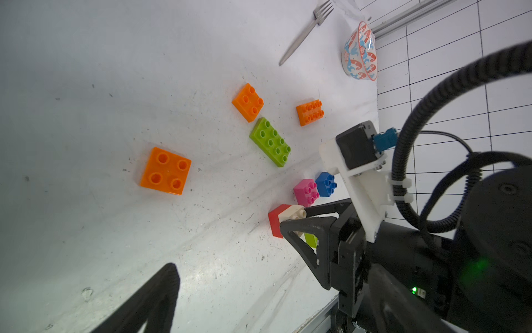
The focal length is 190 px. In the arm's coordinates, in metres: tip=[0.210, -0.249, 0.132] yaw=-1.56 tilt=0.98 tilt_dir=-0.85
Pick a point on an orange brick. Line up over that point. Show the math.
Orange brick: pixel (167, 169)
Spot straight below the gripper: (182, 235)
Gap right in the image ≈ -0.019 m
Gap up in the image ≈ 0.055 m
Image right, in the arm's axes = (cos(yaw), sin(yaw)) = (cos(-1.56), sin(-1.56)) = (0.011, -1.000)
Image up, in the arm's axes = (-sin(yaw), cos(yaw)) = (1.000, 0.011)
Move = gap right × image right + gap up × image up = -0.019 × (0.011, -1.000) + 0.055 × (1.000, 0.011) = (0.055, 0.020) m
New position = tip + move = (0.210, -0.249) + (0.055, 0.020) = (0.265, -0.229) m
Length of the move = √(0.055² + 0.020²) = 0.059 m
Lined up already (within 0.02 m)? 0.059 ≥ 0.02, so no
